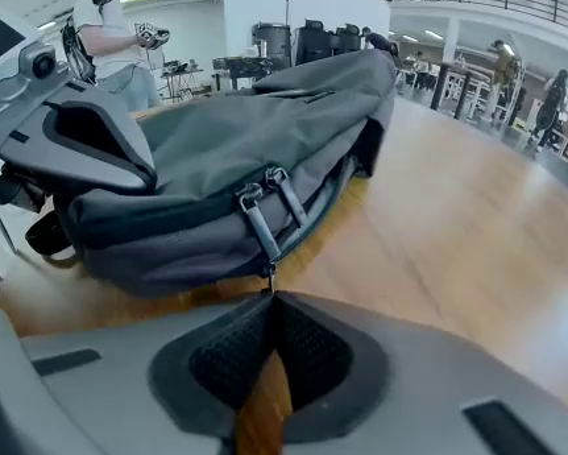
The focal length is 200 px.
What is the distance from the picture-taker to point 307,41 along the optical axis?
7.492 feet

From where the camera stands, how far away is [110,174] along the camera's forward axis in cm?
9.4

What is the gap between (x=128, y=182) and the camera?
0.332ft

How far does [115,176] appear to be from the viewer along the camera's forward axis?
9.6 centimetres

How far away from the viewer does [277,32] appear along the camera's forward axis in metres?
2.05

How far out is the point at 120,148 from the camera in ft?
0.34
